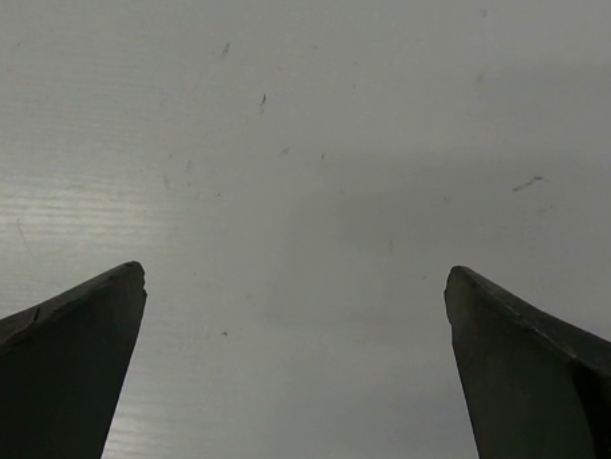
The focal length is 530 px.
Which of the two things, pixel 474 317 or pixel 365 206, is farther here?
pixel 365 206

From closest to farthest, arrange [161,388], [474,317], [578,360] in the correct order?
[578,360], [474,317], [161,388]

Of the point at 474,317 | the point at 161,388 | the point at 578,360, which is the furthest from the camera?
the point at 161,388

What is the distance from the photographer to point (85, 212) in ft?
0.891

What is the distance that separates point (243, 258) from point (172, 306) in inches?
1.70

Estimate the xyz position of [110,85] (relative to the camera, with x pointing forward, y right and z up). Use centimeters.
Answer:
(27.9, -10.4, 7.7)

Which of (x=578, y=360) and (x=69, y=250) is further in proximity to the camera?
(x=69, y=250)

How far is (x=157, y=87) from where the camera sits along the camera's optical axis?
0.280m

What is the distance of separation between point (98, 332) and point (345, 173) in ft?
0.592

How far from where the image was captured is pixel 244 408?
0.265m

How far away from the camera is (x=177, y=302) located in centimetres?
26.9

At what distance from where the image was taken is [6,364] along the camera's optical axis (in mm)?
86

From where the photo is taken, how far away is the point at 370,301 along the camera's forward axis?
273 millimetres

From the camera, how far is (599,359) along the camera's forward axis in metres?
0.082

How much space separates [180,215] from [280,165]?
0.191 ft

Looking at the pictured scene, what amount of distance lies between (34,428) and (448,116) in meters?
0.249

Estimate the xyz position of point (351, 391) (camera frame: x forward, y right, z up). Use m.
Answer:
(0.268, 0.023, -0.081)

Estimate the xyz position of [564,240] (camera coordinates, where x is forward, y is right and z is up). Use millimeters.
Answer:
(281, 140, -6)

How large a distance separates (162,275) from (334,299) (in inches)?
3.48

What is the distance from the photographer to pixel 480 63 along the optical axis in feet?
0.949

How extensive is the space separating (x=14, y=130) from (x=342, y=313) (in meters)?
0.196

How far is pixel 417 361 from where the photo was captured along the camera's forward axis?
271 millimetres
